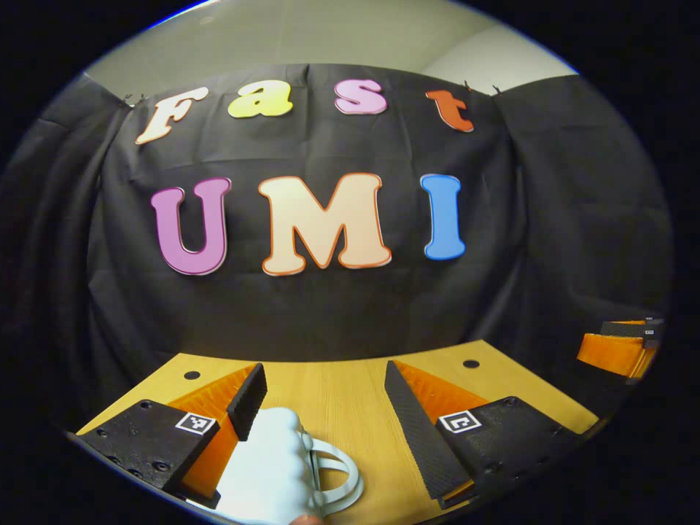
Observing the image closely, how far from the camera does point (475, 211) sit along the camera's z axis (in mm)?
650

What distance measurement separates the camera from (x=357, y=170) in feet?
1.931

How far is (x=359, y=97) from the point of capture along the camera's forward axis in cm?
53.6

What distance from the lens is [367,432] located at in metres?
0.320

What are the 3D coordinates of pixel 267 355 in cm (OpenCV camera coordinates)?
(-24.9, 33.0, 64.0)

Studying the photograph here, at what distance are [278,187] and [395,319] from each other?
0.545 m

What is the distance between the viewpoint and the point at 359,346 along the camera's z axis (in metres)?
0.670

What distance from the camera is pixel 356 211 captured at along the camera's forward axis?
1.995 feet

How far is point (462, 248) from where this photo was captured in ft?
2.157

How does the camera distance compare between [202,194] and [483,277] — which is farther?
[483,277]

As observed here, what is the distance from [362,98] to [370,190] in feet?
1.141

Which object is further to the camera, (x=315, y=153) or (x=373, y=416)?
(x=315, y=153)

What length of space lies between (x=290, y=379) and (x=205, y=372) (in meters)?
0.255

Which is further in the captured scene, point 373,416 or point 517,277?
point 517,277

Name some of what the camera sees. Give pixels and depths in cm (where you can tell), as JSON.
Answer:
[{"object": "small white ribbed suitcase", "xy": [267, 467]}, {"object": "wooden table", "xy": [328, 397], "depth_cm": 43.8}, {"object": "looped white handle", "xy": [343, 464]}]

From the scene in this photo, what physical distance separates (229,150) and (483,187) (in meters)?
0.795

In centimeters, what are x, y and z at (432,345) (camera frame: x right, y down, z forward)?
(28.1, 31.3, 70.3)

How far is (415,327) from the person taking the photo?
68.5cm
